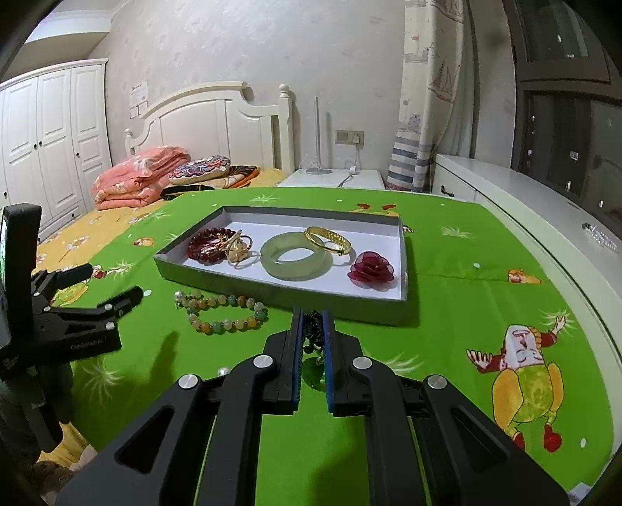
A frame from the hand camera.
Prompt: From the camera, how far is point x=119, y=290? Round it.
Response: approx. 25 centimeters

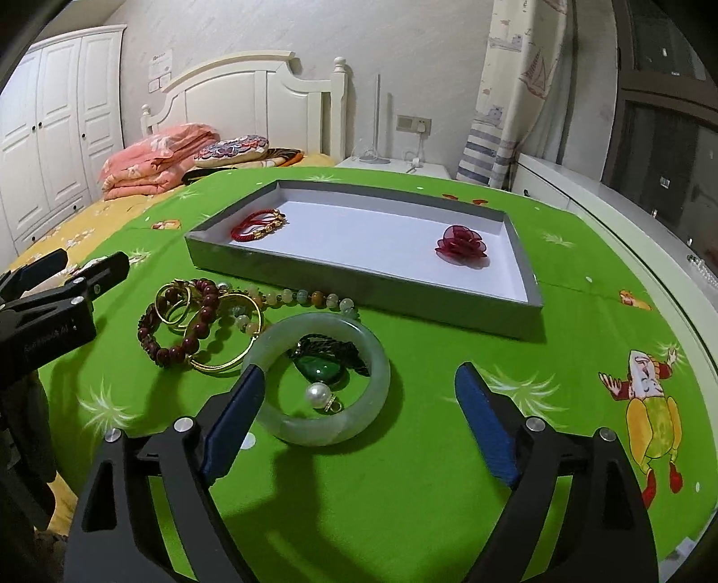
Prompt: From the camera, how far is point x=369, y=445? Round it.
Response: approx. 12 centimeters

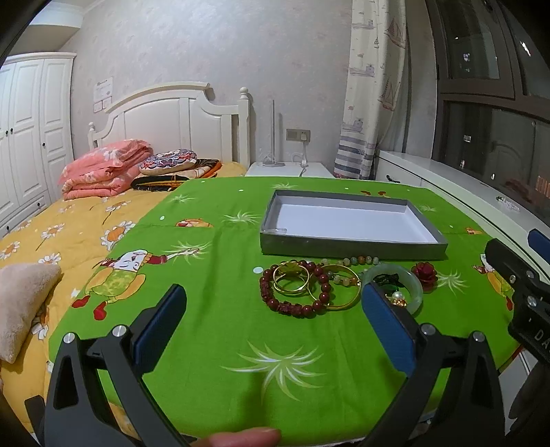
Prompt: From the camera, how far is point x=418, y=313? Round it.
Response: approx. 19 centimeters

